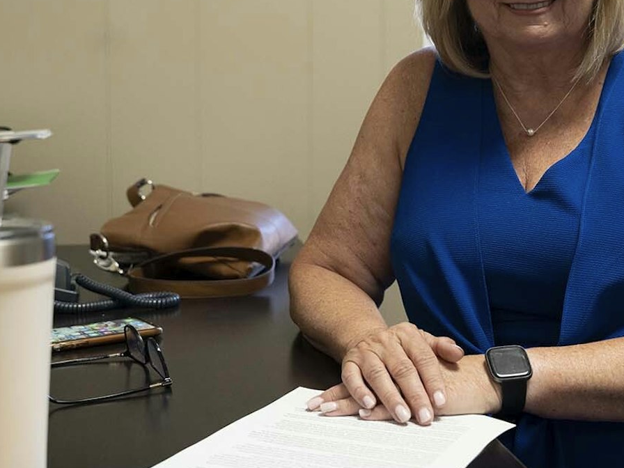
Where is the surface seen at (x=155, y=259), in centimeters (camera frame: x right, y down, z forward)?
(-27, 4, 163)

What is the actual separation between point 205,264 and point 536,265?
2.13ft

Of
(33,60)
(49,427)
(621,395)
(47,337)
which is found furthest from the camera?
(33,60)

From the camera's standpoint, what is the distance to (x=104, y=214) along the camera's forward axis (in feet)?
7.22

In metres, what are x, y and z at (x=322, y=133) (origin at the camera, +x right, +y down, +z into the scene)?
(0.03, -0.24, 2.25)

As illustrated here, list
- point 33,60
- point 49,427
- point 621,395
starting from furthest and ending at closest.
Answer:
point 33,60 → point 621,395 → point 49,427

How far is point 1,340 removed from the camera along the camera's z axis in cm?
52

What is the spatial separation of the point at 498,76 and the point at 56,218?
3.92ft

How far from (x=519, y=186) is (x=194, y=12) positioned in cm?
115

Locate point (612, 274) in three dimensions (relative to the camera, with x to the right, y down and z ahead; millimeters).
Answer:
(384, 52, 1178)

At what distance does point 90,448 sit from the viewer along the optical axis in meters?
0.83

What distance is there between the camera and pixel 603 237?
1.19m

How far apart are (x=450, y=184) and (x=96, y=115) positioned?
113cm

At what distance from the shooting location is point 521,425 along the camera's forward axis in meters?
1.09

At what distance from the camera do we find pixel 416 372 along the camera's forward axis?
97 cm

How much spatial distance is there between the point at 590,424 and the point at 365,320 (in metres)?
0.31

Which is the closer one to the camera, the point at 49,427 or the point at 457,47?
the point at 49,427

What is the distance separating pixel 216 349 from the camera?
119cm

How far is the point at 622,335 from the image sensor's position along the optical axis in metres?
1.21

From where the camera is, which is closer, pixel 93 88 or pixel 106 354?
pixel 106 354

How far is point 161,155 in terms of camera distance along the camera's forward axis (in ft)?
7.25

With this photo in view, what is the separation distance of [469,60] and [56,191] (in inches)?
44.4

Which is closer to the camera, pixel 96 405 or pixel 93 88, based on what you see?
pixel 96 405
